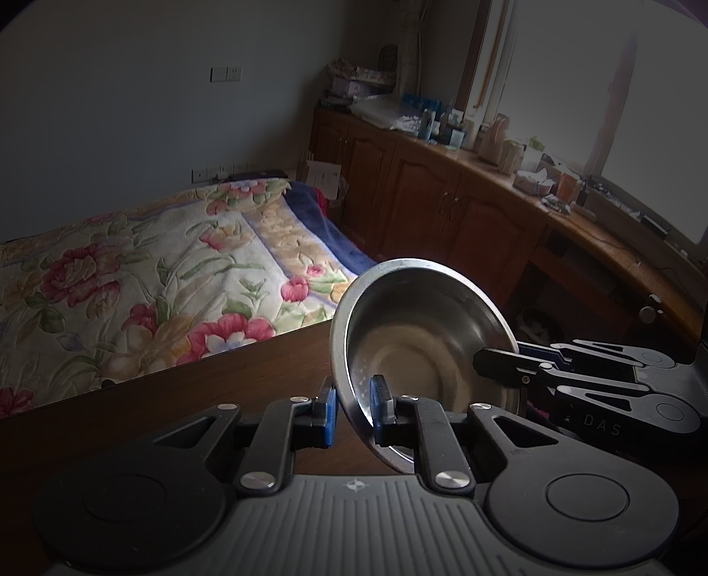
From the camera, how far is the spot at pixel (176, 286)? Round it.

The camera is 72 centimeters from the spot at pixel (176, 286).

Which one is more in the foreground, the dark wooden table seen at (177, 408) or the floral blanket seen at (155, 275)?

The closer one is the dark wooden table.

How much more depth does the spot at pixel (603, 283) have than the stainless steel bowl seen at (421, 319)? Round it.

68 centimeters more distance.

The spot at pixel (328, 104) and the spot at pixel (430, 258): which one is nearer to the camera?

It looks like the spot at pixel (430, 258) is nearer.

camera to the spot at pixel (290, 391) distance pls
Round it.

It's 27 centimeters away.

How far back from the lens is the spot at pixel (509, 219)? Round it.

107 centimeters or so.

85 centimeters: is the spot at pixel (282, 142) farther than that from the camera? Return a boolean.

true

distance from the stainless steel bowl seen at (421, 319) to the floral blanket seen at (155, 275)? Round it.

About 77 centimeters.

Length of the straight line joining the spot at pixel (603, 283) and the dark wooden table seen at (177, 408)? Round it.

Somewhere around 119 centimeters.

